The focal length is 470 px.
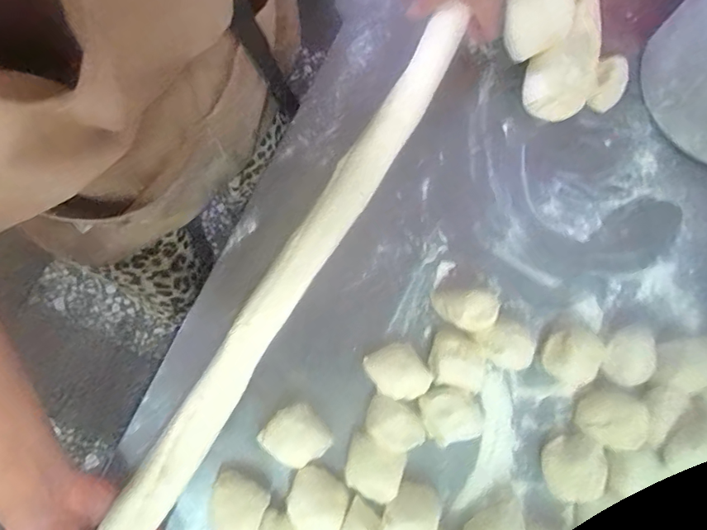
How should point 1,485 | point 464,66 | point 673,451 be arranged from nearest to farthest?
point 1,485 → point 673,451 → point 464,66

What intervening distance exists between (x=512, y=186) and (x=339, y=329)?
0.23 meters

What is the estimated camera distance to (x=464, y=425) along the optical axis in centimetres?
41.7

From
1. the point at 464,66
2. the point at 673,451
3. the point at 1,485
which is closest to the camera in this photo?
the point at 1,485

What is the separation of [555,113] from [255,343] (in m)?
0.38

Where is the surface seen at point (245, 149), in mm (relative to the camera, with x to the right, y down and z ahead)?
(-118, -127, 517)

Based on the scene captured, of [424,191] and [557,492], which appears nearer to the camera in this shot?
[557,492]

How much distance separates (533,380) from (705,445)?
5.64 inches

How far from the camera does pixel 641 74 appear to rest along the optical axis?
0.50 m

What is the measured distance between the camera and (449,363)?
1.398 feet

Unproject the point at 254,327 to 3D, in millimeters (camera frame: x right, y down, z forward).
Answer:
(-88, 55, 417)

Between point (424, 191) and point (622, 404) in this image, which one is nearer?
point (622, 404)

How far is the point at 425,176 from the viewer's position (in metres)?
0.49

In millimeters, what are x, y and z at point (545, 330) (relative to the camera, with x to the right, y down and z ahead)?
(188, 64, 460)

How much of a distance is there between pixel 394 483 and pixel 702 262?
380 millimetres

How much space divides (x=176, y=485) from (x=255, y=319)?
0.478 ft

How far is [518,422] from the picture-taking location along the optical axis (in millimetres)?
443

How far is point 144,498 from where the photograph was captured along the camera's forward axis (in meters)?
0.37

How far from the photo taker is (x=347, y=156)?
0.46 metres

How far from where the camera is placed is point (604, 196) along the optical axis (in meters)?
0.49

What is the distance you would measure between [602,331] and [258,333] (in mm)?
324

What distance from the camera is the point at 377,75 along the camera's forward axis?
51.6 cm

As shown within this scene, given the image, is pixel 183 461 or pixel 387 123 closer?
pixel 183 461
